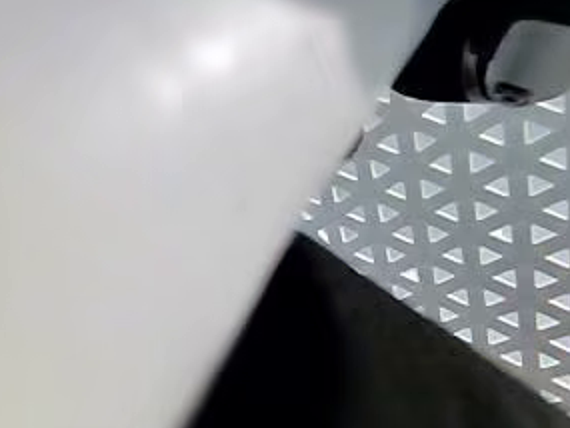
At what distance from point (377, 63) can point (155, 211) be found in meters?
0.030

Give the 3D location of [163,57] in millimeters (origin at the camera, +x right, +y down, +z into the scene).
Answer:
(-10, -13, 50)

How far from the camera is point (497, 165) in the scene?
206 millimetres

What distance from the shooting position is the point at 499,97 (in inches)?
3.70

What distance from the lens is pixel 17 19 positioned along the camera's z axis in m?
0.044

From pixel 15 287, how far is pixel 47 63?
17 mm

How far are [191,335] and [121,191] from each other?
0.012m

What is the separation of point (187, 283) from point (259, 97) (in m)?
0.019

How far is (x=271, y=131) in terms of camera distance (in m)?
0.056

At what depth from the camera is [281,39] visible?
5.8cm

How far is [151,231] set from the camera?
0.047 m

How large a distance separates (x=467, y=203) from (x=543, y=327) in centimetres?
6.0

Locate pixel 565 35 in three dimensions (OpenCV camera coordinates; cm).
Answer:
(3.4, -2.2, 8.2)

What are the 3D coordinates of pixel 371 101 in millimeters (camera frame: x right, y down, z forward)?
(9, -12, 67)

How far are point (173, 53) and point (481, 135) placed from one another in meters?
0.165

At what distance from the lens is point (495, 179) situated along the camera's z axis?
0.212 m

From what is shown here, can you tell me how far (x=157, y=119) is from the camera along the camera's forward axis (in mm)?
50

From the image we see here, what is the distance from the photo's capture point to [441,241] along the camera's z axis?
236mm
